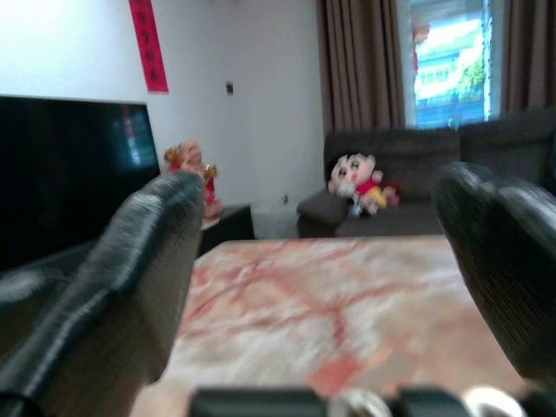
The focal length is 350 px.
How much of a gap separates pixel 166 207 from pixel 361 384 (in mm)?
325

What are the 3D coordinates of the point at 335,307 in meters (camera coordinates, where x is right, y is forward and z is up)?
(0.080, 0.475, -0.145)

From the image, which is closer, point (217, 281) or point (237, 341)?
point (237, 341)

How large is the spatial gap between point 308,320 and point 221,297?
0.16 metres

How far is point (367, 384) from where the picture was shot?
0.33m

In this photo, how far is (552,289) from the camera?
6.1 cm

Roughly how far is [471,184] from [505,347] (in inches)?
1.45

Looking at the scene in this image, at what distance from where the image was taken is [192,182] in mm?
92

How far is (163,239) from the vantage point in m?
0.07

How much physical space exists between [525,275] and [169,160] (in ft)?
6.40

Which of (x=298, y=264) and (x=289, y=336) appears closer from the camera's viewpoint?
(x=289, y=336)

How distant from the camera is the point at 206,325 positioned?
1.568 feet

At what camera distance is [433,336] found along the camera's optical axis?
1.261 ft

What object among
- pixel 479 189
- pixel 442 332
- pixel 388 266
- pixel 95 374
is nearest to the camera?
pixel 95 374

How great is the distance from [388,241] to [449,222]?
643 mm

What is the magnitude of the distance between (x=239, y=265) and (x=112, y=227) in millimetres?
641

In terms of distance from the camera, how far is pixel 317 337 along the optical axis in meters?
0.41

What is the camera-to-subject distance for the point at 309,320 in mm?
454

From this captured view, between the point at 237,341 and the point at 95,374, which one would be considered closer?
the point at 95,374

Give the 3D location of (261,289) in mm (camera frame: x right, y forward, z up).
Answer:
(-24, 563, -142)

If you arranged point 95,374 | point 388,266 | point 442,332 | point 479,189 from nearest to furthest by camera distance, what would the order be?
point 95,374, point 479,189, point 442,332, point 388,266

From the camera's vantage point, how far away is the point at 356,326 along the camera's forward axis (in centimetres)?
42.4

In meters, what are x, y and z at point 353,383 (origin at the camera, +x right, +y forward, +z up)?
(0.073, 0.332, -0.173)
